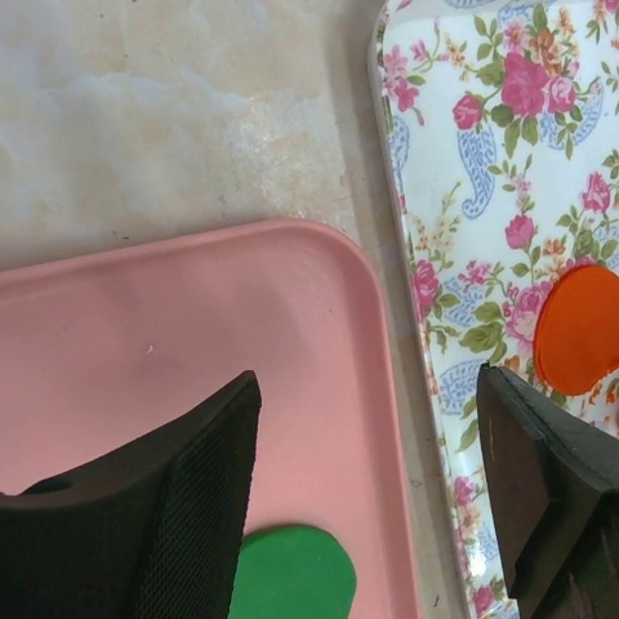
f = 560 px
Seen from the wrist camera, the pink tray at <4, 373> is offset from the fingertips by 98 millimetres to the left.
